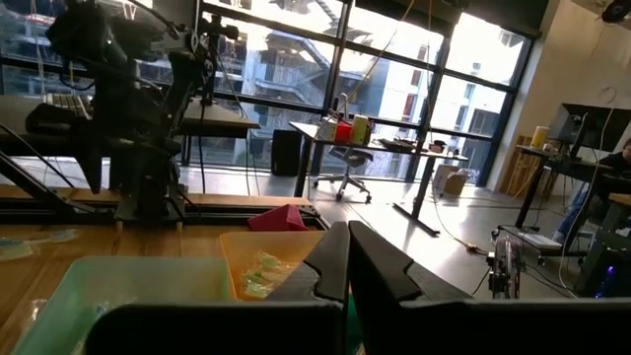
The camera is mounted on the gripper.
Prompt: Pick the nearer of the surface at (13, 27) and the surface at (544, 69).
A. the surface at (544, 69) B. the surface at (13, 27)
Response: B.

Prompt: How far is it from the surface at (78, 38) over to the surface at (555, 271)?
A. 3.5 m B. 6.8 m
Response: A.

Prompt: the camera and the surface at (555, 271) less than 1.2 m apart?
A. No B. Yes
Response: A.

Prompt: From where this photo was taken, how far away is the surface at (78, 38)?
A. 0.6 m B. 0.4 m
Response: B.

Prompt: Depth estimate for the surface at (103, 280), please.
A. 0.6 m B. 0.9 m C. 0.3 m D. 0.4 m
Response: D.

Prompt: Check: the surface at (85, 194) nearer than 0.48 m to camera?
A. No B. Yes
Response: A.

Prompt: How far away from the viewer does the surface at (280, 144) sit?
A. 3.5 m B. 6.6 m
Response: A.

